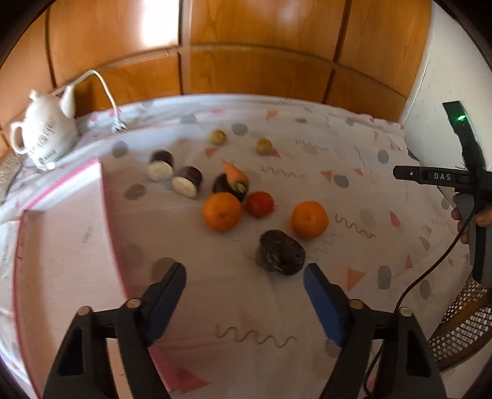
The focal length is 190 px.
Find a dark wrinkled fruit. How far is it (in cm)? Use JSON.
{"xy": [280, 252], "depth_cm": 15.2}
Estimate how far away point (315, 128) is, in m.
0.350
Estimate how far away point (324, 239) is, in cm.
20.5
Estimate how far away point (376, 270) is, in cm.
18.0
